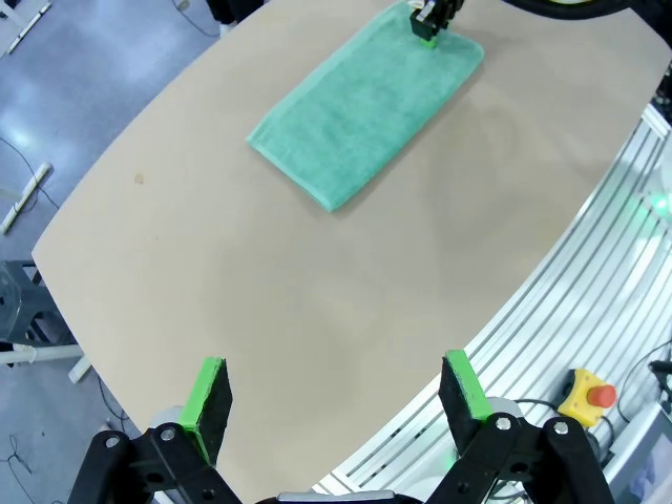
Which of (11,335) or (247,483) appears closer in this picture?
(247,483)

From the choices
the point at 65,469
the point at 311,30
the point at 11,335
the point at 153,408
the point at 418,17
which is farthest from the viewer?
the point at 65,469

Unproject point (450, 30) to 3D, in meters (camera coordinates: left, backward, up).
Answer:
(-0.184, -0.511, 0.361)

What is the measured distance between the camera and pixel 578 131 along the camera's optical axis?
472mm

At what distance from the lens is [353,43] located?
52.1cm

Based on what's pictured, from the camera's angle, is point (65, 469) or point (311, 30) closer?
point (311, 30)

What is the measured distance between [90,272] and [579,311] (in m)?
0.82

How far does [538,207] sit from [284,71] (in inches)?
16.41

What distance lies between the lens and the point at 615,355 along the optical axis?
0.55 meters

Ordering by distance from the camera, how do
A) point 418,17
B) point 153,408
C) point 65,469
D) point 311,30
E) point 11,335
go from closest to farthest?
point 418,17 < point 153,408 < point 311,30 < point 11,335 < point 65,469

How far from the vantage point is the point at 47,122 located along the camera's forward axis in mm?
1630

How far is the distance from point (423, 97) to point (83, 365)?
1.66 meters

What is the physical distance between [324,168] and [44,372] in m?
1.82

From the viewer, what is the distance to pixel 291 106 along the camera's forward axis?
20.31 inches

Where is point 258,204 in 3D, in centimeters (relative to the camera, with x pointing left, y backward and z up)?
(10.3, -50.1, 7.3)

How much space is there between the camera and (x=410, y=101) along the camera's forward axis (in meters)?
0.50

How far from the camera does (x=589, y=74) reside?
18.96 inches

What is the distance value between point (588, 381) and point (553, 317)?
5.07 inches

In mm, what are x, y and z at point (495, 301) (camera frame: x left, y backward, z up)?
(-203, -454, -55)

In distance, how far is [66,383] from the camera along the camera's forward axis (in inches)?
55.26

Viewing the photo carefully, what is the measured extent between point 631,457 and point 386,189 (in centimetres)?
64.3

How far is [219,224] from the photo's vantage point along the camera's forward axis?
1.650 feet

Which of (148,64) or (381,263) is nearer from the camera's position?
(381,263)
